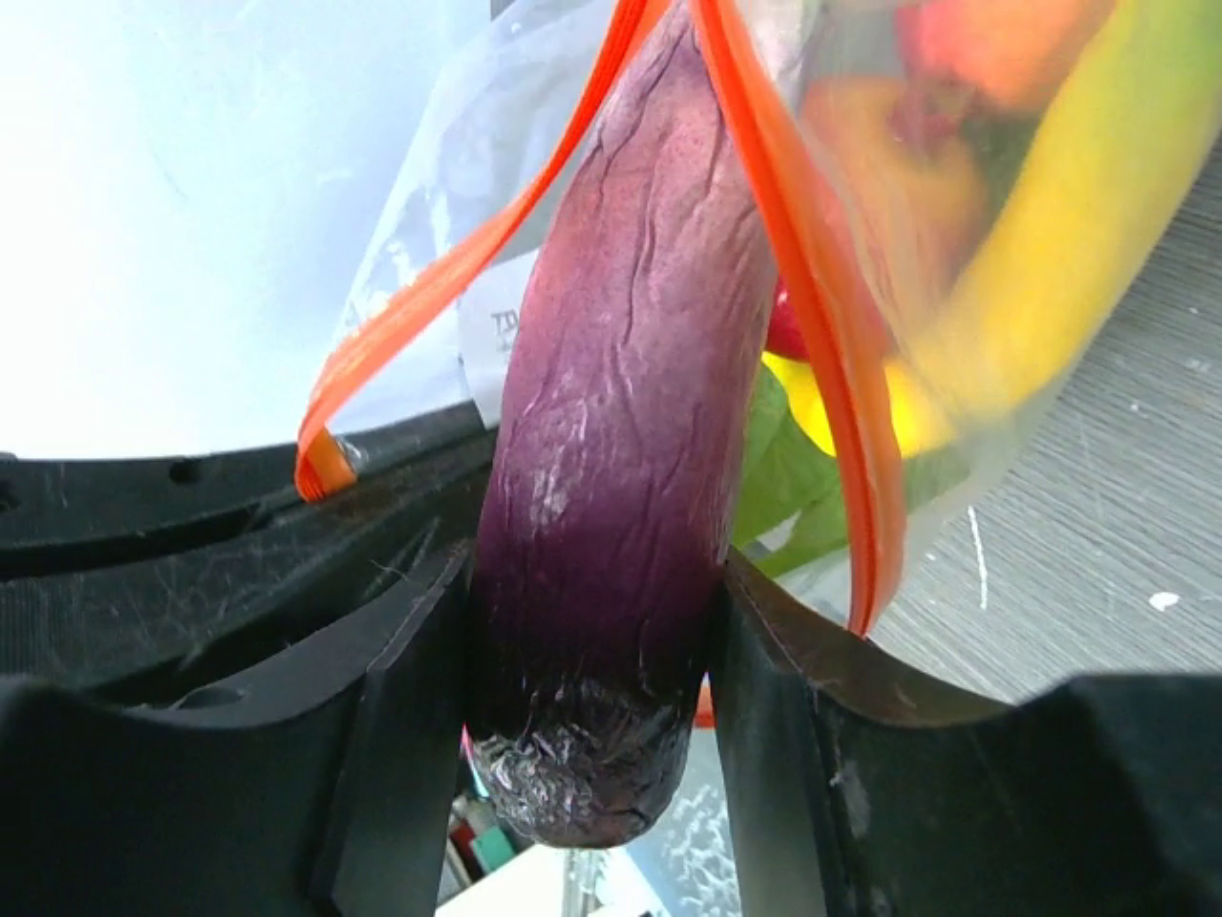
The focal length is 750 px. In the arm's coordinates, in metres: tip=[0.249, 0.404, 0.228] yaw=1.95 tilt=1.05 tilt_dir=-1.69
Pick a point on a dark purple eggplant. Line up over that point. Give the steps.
Dark purple eggplant: pixel (613, 491)
Spot straight below the gripper: (1114, 370)
Gap right in the picture ≈ 0.026 m, after correcting for the viewing angle (in raw pixels, the point is left of the landing spot)
Gap up in the picture ≈ 0.030 m, after correcting for the viewing angle (in raw pixels, the point is below the landing spot)
Picture right, in the arm's axes = (cos(yaw), sin(yaw)) = (cos(1.95), sin(1.95)) = (-0.370, 0.929)
Picture up, in the arm's axes = (-sin(yaw), cos(yaw)) = (-0.929, -0.370)
Move = gap right × picture right + gap up × picture up = 0.026 × (-0.370, 0.929) + 0.030 × (-0.929, -0.370) = (-0.037, 0.013) m
New position = tip + move = (0.249, 0.404) + (-0.037, 0.013) = (0.212, 0.417) m
Distance to move = √((-0.037)² + 0.013²) = 0.039 m
Lined up before the move (within 0.02 m)? 0.039 ≥ 0.02, so no
